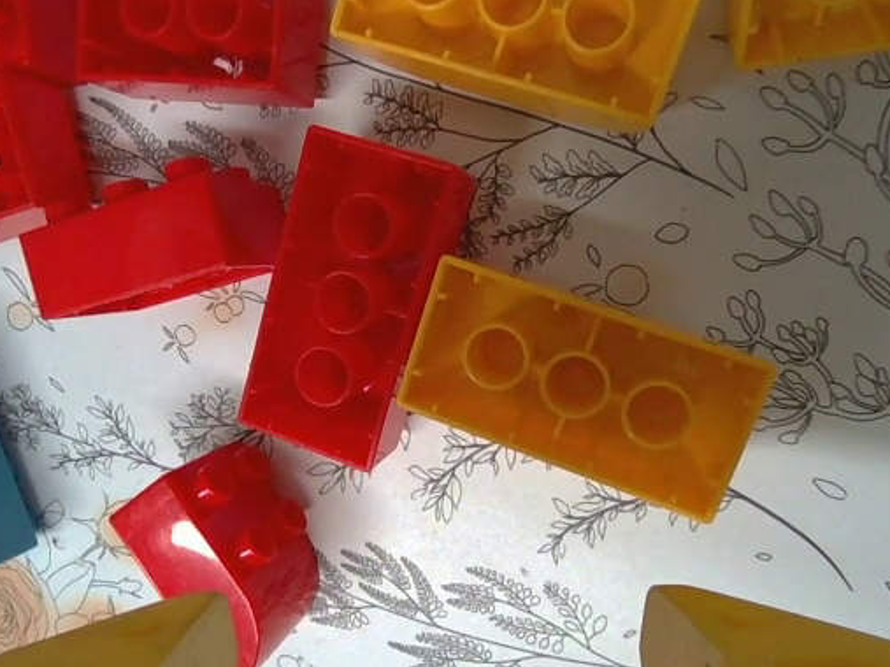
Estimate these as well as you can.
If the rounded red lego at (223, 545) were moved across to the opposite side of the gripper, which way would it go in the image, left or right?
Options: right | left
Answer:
right
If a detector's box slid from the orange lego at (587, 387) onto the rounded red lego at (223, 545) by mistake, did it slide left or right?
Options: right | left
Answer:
left
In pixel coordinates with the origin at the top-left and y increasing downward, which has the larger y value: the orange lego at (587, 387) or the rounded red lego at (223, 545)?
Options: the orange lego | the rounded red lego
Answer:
the rounded red lego
